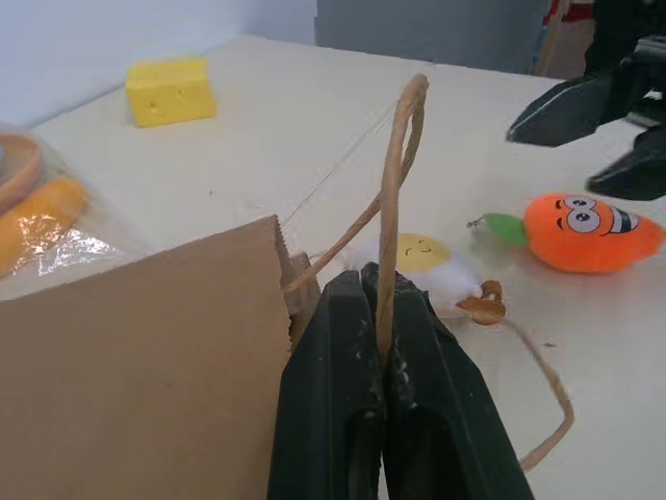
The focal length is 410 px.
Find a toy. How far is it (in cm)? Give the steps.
Pixel: (577, 233)
Endpoints: (561, 268), (583, 196)
Span in pixels = √((583 − 561)² + (268 − 196)²) = 75 px
Real span ≈ 5.5 cm
Depth = focal length × real span ÷ span in pixels = 410 × 5.5 ÷ 75 = 30.1 cm
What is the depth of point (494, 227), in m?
0.312
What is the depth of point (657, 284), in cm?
29.4
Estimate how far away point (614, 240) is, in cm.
27.6
